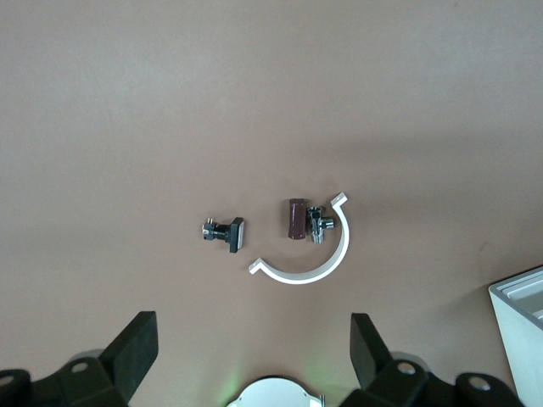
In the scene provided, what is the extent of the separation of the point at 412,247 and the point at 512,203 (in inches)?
6.99

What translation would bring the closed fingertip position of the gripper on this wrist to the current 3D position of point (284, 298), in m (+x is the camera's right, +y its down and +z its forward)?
(0.029, 0.099, 0.418)

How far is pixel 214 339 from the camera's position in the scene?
23.75 inches

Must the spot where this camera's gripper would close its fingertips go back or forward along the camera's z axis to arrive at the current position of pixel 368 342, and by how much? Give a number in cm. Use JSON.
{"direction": "back", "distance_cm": 4.1}

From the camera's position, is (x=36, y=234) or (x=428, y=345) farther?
(x=428, y=345)

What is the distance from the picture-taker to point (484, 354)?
63.3 cm

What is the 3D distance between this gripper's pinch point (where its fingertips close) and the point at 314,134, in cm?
38.5

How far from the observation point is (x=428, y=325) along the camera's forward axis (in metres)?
0.609

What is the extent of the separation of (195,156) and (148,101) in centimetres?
10.4

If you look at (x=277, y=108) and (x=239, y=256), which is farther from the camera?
(x=239, y=256)

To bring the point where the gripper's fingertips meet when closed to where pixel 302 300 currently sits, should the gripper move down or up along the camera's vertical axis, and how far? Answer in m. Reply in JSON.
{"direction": "down", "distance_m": 0.104}

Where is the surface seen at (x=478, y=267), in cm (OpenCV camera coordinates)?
(36.3, 10.7, 57.8)

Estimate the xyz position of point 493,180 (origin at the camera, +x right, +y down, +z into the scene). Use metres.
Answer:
(0.357, -0.044, 0.531)

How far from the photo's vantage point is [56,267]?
0.552m

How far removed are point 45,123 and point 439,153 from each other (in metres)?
0.601

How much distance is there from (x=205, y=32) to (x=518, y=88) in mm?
468

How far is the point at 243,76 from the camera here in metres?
0.473

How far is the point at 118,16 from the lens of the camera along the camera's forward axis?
44.5 centimetres

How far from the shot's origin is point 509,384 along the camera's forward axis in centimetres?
65.5

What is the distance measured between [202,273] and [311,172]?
0.828 feet

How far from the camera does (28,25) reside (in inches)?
17.54

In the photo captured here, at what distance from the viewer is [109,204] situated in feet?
1.716

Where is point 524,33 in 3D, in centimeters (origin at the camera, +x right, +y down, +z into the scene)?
(35.8, -24.8, 46.7)

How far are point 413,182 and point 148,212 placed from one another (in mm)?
430

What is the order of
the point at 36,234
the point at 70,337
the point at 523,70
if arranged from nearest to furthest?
the point at 523,70, the point at 36,234, the point at 70,337

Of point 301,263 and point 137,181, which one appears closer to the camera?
point 137,181

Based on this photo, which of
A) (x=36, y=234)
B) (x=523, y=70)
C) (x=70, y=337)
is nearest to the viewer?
(x=523, y=70)
